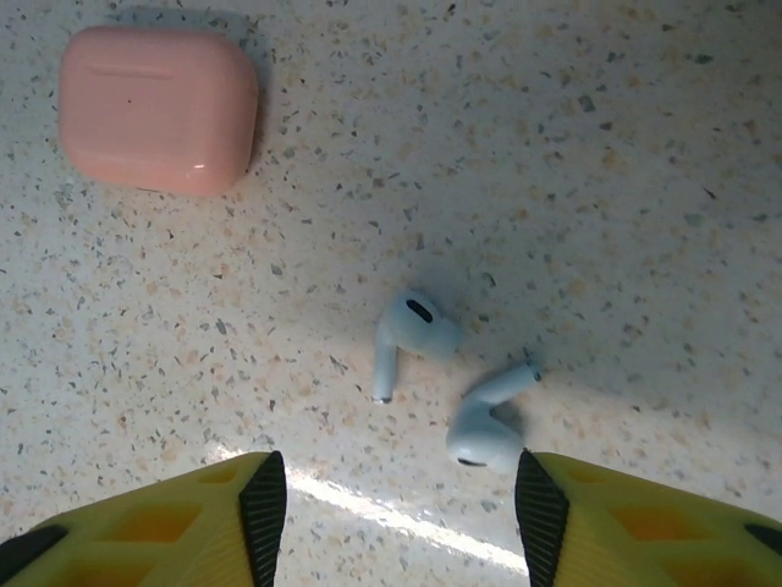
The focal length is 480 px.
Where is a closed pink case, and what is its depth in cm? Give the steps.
Pixel: (159, 108)
Edge pixels: (58, 105), (257, 117)
Apparent size = sqrt((257 - 58)**2 + (117 - 105)**2) = 199 px
Actual size ~ 5.8 cm
Depth = focal length * actual size / apparent size = 480 * 5.8 / 199 = 14.0 cm
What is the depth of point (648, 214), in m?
0.122
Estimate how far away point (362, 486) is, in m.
0.145
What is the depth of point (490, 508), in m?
0.137
